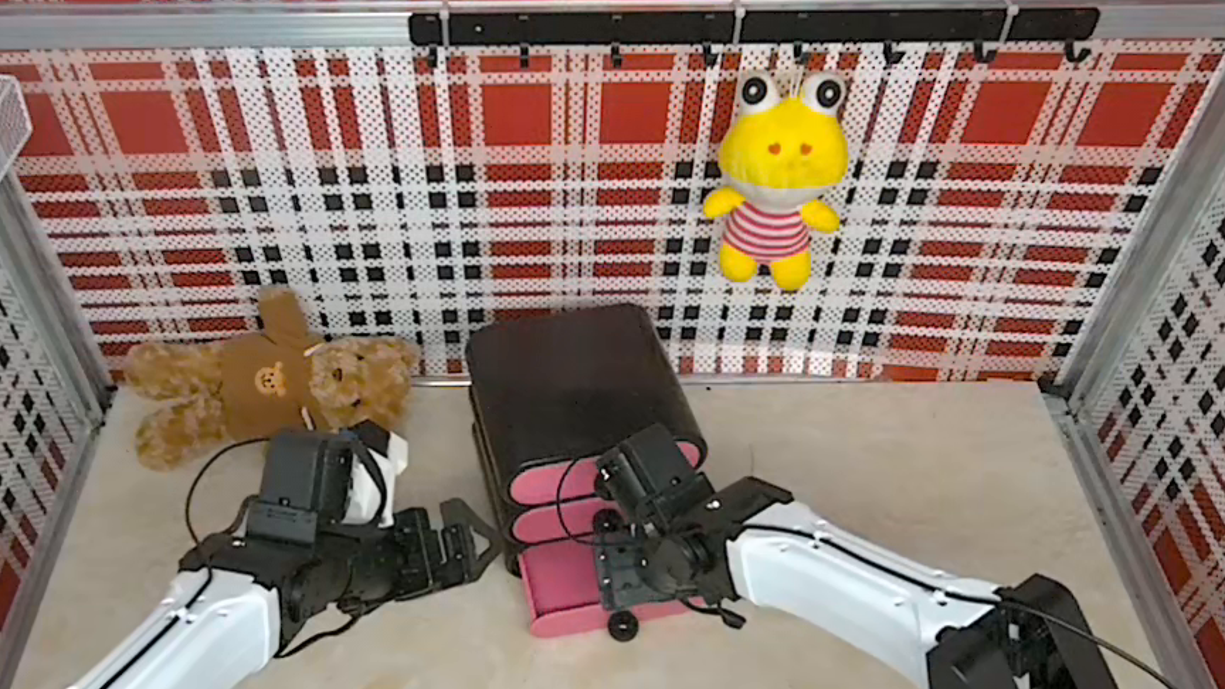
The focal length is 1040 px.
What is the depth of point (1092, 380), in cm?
123.2
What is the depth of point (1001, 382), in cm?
127.2
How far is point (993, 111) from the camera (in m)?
1.015
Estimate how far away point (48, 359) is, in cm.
119.1
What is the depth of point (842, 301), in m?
1.217
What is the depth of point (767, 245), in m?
1.035
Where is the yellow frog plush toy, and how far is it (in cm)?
(781, 145), 93.0 cm
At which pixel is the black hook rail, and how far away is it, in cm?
(617, 38), 90.0 cm
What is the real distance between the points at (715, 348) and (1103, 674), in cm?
77.0
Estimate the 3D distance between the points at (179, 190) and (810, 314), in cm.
72.3
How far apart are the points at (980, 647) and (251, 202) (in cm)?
86.2
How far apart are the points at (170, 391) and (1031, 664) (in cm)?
89.3
